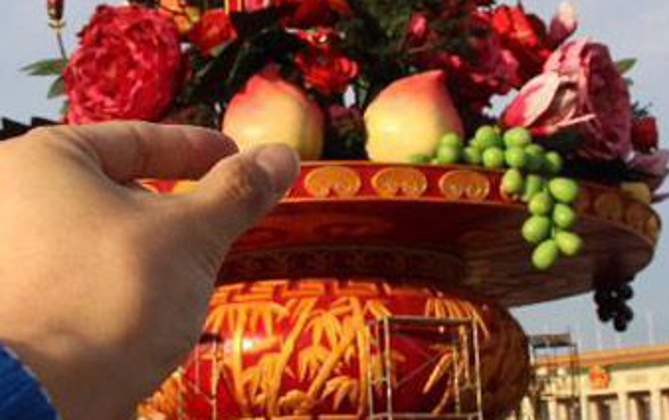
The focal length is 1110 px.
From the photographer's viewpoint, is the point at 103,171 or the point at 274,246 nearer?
the point at 103,171

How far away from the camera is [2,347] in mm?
532

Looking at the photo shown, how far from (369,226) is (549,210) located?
2.37 feet

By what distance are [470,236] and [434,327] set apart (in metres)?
0.56

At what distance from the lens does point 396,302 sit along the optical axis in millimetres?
4463

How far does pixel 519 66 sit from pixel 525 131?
61 centimetres

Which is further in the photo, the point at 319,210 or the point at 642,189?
the point at 642,189

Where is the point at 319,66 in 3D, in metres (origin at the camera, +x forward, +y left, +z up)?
(4.58, 0.06, 0.60)

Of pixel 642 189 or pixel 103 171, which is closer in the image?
pixel 103 171

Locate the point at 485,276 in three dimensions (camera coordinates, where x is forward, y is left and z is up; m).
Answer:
(5.70, -0.76, -0.33)

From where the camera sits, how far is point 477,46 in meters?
4.78

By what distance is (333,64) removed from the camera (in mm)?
4593

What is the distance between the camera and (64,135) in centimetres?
76

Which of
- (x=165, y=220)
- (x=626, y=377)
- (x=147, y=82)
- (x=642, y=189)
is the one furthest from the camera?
(x=626, y=377)

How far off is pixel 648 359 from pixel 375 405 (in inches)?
2100

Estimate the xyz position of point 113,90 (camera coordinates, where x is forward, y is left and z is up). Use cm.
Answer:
(434, 87, 47)

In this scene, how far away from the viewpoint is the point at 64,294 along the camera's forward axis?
2.10 ft

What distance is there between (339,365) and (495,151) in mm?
1042

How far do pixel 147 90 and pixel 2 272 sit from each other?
3734mm

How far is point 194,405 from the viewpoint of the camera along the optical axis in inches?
183

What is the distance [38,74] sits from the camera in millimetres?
5491

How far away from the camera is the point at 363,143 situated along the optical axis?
4732mm

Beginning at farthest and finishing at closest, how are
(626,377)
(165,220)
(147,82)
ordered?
(626,377), (147,82), (165,220)
